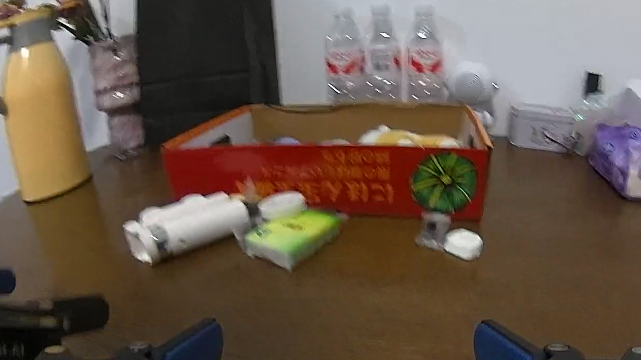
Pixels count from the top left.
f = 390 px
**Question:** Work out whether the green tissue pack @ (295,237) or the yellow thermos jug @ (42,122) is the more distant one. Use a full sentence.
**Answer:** Of the green tissue pack @ (295,237) and the yellow thermos jug @ (42,122), the more remote from the camera is the yellow thermos jug.

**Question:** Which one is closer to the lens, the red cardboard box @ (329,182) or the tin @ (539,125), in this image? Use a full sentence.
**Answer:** In the comparison between the red cardboard box @ (329,182) and the tin @ (539,125), the closer to the camera is the red cardboard box.

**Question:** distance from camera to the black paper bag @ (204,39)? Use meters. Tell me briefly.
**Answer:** The black paper bag @ (204,39) sits 0.566 meters from the camera.

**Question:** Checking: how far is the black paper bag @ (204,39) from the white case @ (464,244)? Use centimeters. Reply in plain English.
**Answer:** Straight-line distance, the black paper bag @ (204,39) to the white case @ (464,244): 54.5 centimeters.

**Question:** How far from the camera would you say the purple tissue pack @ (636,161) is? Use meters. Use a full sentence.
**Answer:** The range from the camera to the purple tissue pack @ (636,161) is 0.361 meters.

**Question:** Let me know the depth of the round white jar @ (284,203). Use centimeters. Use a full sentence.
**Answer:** The camera sees the round white jar @ (284,203) at a depth of 33.3 centimeters.

